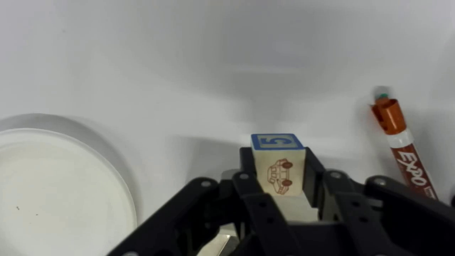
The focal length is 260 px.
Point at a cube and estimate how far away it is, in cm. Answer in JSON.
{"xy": [280, 174], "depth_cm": 14.9}
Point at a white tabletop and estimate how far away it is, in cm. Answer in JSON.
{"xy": [149, 71], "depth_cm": 19.6}
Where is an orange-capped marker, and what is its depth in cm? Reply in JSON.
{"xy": [410, 161], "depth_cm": 19.7}
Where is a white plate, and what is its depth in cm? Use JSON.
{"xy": [60, 192], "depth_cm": 21.7}
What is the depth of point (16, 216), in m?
0.222
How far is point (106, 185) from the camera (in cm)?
21.5
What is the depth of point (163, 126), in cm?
20.6
